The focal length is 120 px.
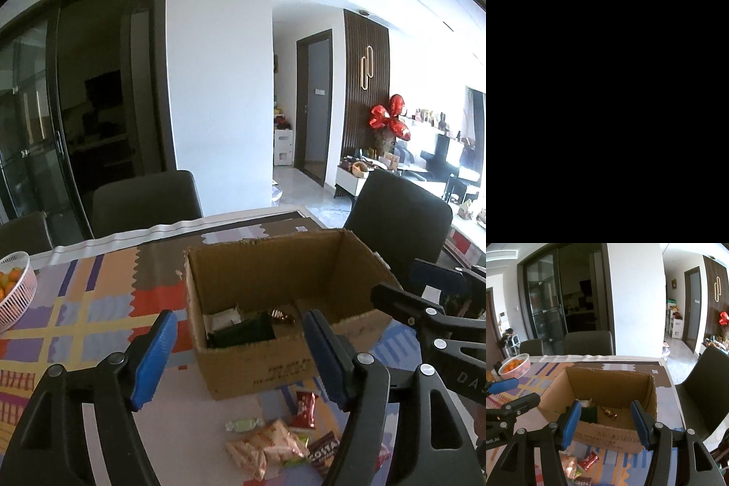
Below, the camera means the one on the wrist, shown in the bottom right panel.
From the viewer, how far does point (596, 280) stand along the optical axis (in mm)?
1221

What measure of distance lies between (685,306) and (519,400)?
364.8 cm

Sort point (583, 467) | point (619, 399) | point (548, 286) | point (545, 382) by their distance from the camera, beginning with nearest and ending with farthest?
point (583, 467)
point (619, 399)
point (545, 382)
point (548, 286)

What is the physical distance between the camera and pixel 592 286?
4.347ft

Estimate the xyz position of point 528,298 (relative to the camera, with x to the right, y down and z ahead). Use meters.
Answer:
(-1.323, -1.142, 1.379)

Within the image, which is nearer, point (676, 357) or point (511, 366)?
point (511, 366)

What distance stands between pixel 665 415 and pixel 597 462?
246mm

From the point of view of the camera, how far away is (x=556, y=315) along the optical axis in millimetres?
1510

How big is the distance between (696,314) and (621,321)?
99.39 inches

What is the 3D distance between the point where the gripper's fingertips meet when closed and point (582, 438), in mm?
164

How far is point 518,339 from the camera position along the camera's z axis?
67.44 inches

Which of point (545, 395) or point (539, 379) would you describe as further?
point (539, 379)

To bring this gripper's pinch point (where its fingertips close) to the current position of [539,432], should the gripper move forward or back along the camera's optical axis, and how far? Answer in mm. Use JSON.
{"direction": "back", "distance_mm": 61}

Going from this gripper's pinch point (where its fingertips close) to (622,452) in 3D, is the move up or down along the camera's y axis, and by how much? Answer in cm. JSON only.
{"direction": "down", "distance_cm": 17.1}

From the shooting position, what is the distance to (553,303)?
4.611ft

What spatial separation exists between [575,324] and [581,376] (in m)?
3.429

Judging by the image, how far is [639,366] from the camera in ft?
1.834

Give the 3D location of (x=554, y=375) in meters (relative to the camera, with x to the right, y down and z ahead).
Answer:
(-0.272, 0.056, 0.542)

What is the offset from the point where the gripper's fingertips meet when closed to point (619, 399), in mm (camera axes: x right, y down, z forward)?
(35, 55, 193)

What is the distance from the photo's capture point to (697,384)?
1.781 feet

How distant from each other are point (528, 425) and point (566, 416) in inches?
14.26

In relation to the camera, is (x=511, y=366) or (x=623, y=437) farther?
(x=511, y=366)

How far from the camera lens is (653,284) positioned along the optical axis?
37.65 inches

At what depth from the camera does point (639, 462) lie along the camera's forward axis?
0.647ft

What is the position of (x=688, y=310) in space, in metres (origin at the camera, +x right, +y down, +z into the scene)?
(2.274, -1.571, 2.403)

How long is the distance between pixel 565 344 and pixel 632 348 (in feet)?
2.859

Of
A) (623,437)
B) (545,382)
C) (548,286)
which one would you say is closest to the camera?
(623,437)
